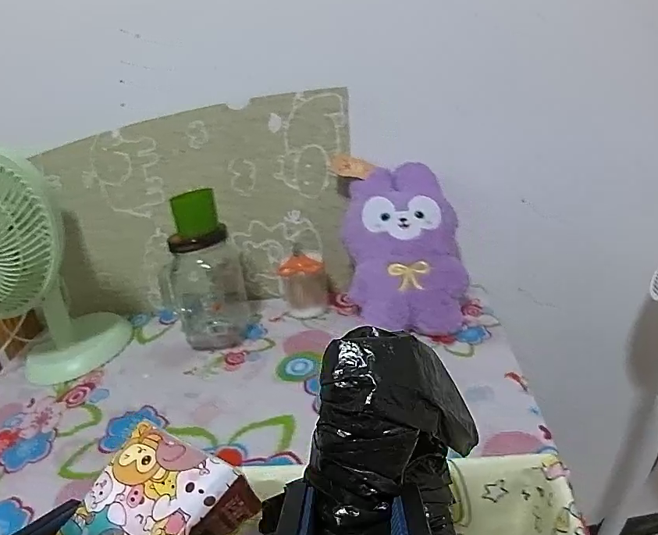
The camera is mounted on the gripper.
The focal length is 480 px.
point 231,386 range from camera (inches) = 19.2
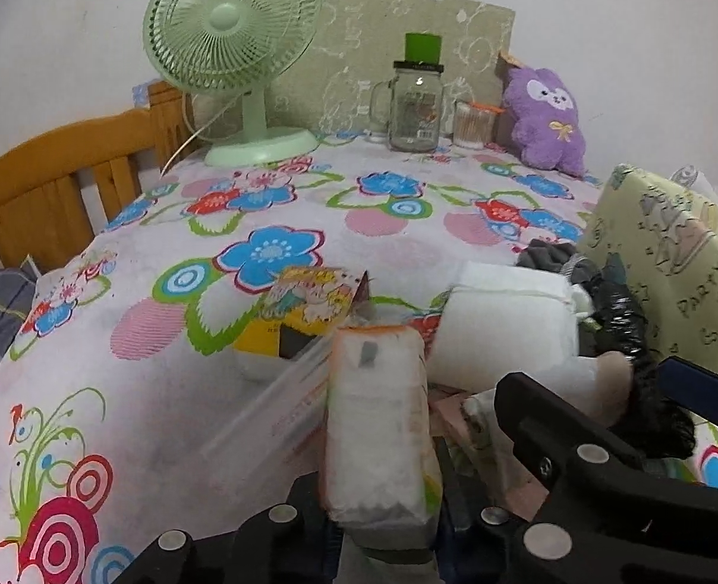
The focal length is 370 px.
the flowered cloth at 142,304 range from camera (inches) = 8.9
